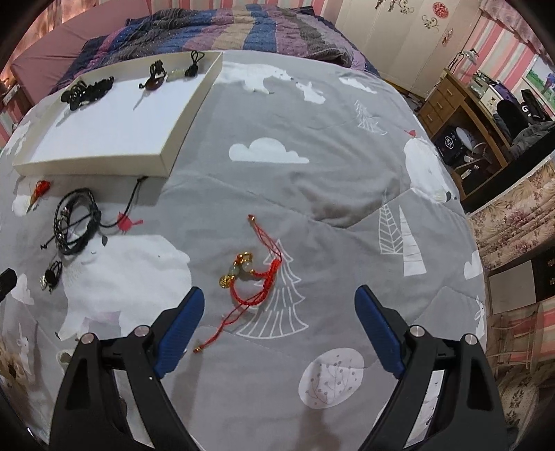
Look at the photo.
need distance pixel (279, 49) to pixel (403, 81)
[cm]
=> My estimate is 209.4 centimeters.
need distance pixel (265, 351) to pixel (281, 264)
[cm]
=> My estimate is 7.0 centimeters.
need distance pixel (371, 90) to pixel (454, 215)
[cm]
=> My estimate is 27.4 centimeters.
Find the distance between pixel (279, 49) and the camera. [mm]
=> 757 millimeters, roughly.
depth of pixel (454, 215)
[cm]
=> Roughly 22.9 centimeters.
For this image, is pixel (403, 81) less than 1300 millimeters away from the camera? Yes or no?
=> no
